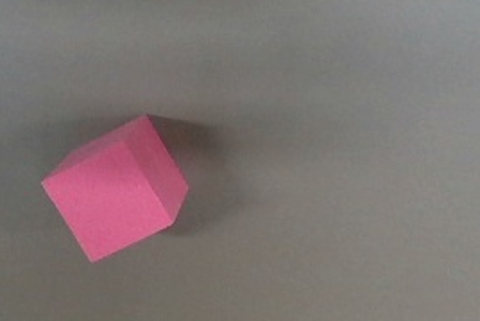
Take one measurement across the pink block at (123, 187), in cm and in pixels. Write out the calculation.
Real size ~ 7.7 cm
Edge pixels: (67, 220), (172, 159)
Size in pixels = sqrt((172 - 67)**2 + (220 - 159)**2) = 121 px
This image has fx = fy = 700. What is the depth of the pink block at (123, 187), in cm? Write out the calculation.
Distance = focal length * real size / size in pixels = 700 * 7.7 / 121 = 44.5 cm
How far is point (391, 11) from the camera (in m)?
0.438
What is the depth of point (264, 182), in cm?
47.0
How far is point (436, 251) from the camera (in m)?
0.471
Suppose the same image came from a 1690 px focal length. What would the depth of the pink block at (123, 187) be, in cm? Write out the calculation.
Distance = focal length * real size / size in pixels = 1690 * 7.7 / 121 = 107.5 cm
